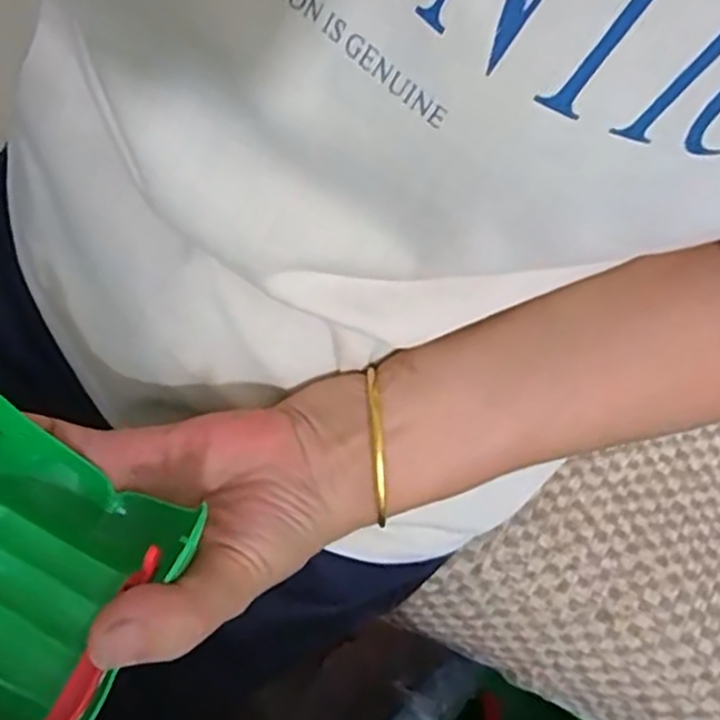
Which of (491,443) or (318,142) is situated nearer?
(318,142)

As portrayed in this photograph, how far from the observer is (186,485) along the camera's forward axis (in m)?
0.248

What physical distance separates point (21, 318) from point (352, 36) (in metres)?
0.260

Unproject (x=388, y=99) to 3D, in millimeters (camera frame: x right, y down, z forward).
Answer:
(6, -64, 179)

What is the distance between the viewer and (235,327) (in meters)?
0.276

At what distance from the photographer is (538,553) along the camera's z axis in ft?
1.473

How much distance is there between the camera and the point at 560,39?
0.519 feet

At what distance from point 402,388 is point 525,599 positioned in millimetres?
229

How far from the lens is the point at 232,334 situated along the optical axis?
0.908 feet

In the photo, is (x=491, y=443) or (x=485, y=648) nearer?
(x=491, y=443)

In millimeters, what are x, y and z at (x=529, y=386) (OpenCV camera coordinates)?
(62, 11, 277)

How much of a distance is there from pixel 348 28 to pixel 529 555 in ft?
1.168

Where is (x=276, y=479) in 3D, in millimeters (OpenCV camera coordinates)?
(-31, 43, 247)

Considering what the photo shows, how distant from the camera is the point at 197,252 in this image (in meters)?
0.260

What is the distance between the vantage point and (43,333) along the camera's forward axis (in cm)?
36.0

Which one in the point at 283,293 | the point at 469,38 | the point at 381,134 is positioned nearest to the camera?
the point at 469,38

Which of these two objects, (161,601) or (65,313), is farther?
(65,313)

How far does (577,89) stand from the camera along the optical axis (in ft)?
0.535

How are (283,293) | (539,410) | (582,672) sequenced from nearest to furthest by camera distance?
(283,293)
(539,410)
(582,672)

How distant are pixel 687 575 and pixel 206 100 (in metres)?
0.408

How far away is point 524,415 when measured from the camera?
27.8cm

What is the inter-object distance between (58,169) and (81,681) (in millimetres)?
208
